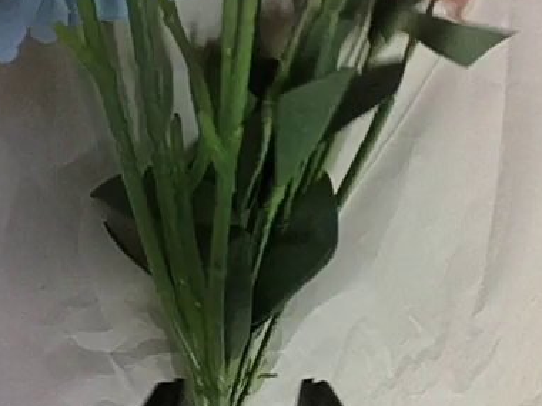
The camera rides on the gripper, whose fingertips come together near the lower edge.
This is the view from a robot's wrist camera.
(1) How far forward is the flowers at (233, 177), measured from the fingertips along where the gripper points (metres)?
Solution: Approximately 0.021m.
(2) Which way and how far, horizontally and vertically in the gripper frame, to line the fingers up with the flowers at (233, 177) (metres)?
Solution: Left 0.003m, up 0.042m.
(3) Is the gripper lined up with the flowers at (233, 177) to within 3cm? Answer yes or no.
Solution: no
